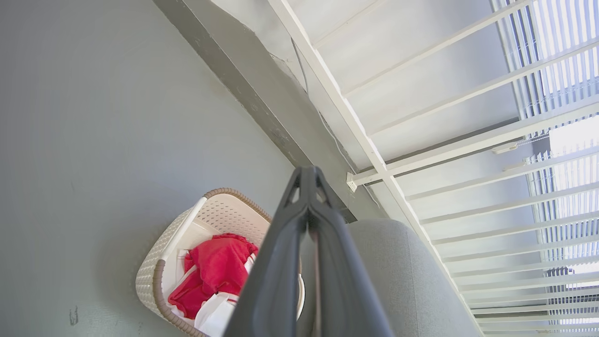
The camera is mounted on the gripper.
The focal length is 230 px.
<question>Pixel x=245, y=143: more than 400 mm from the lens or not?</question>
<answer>Yes.</answer>
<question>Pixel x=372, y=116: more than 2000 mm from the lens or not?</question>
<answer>No.</answer>
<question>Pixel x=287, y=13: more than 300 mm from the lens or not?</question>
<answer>Yes.</answer>
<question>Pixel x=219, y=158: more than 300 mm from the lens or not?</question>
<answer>Yes.</answer>
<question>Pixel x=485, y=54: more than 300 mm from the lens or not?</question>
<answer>Yes.</answer>
